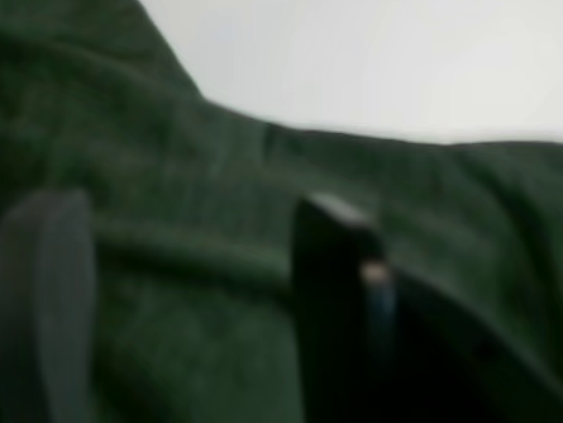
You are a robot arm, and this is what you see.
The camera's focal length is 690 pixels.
point (87, 69) to point (458, 124) dist (m): 0.144
distance camera to point (5, 33) (m): 0.290
point (216, 390) depth (m): 0.212
point (185, 284)/point (458, 124) farther from lens: point (458, 124)
Euclidean point (185, 284)–point (5, 33) (m): 0.144
farther from viewpoint point (552, 253) vs point (87, 69): point (87, 69)
